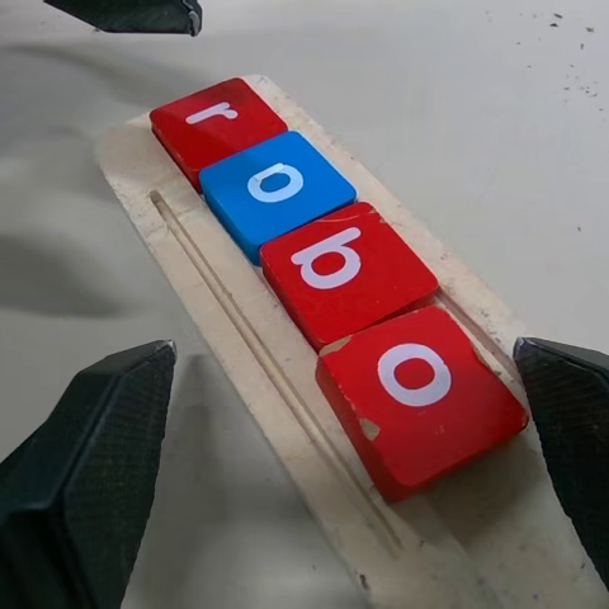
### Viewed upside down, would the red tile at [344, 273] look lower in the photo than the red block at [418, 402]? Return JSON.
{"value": "yes"}

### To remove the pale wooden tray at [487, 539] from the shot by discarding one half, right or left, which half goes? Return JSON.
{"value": "right"}

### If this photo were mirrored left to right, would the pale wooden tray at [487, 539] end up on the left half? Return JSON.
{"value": "yes"}

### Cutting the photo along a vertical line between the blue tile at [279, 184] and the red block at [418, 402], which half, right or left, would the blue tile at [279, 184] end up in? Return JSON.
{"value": "left"}

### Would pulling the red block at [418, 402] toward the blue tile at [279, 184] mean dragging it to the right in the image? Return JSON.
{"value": "no"}

